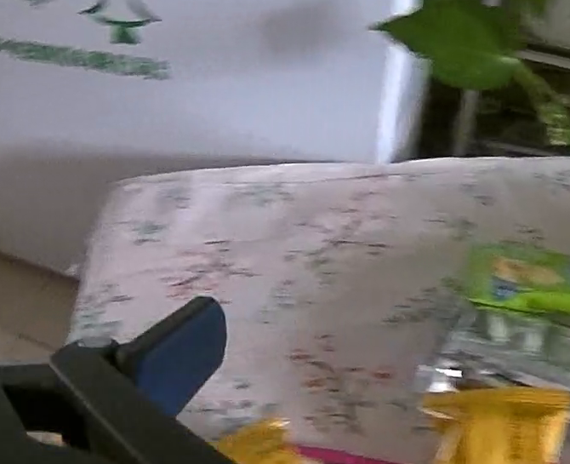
How far back from the lens is pixel (x=396, y=266), in centimeters? Answer in JSON.
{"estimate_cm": 37.1}
Which is nearest the camera out of pixel (x=496, y=67) and pixel (x=111, y=160)? Answer in JSON.
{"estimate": "pixel (x=496, y=67)"}
How far does pixel (x=347, y=8) lie from the point of view of this shot, in centimeters? Answer in JSON.
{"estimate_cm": 34.2}
How far is pixel (x=508, y=393) from where the picture was taken, in centimeters? Answer in JSON.
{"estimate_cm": 26.9}
When you look at this photo, can you tell me which of the two, pixel (x=270, y=268) or pixel (x=89, y=161), is positioned farther away from the camera that took it? Answer in JSON.
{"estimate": "pixel (x=89, y=161)"}
Tell me how far it is between pixel (x=270, y=268) and pixel (x=508, y=393). In centimeters, please. Answer in JSON.
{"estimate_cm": 15.9}
